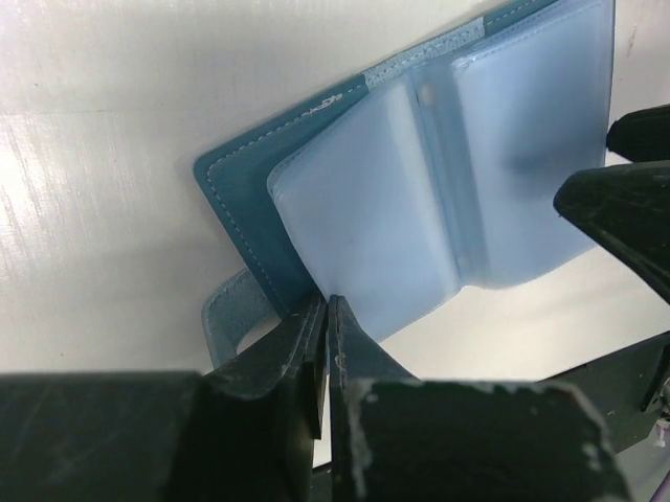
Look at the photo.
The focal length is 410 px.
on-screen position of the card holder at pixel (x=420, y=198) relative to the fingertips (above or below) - Above
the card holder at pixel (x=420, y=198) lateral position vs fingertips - Right by 3.3 cm
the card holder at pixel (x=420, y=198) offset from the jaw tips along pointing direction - 2.7 cm
